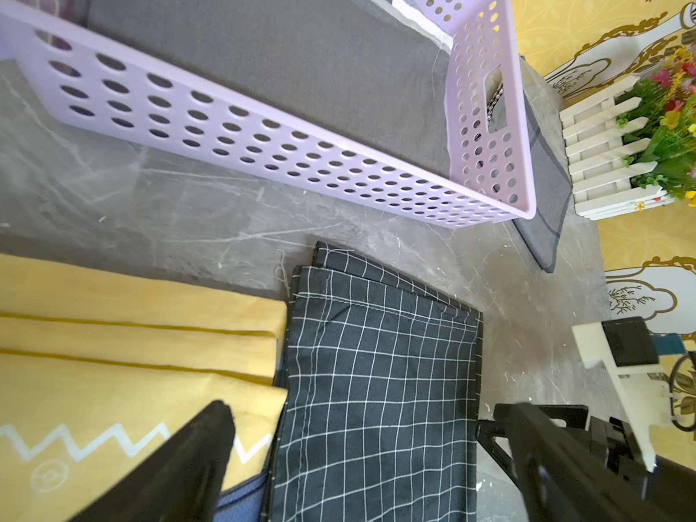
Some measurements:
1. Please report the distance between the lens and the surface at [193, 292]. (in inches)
6.5
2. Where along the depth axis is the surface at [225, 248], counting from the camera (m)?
0.189
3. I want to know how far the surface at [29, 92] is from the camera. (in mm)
151
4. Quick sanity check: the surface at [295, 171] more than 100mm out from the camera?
Yes.
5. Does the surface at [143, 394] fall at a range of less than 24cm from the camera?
Yes.
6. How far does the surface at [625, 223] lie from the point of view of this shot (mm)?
604
